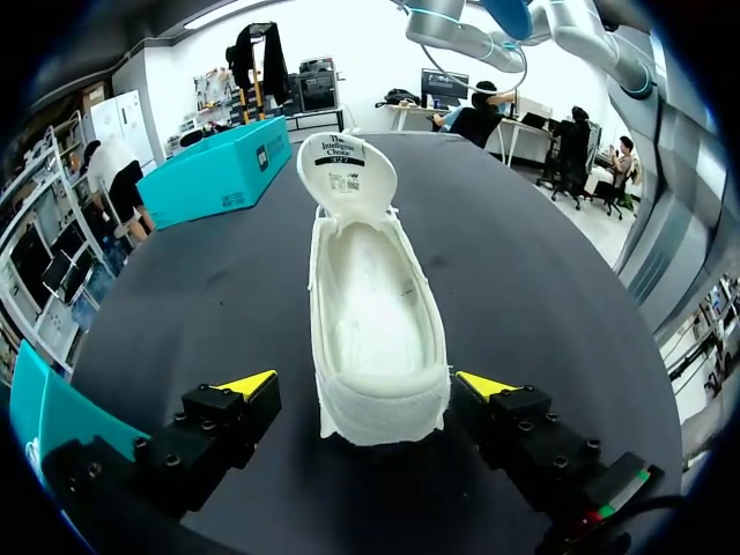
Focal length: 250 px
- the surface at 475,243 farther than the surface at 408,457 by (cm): 17.1
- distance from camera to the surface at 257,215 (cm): 40.3
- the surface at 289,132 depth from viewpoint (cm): 260.7
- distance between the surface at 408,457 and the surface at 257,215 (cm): 42.9
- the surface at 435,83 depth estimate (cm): 210.1
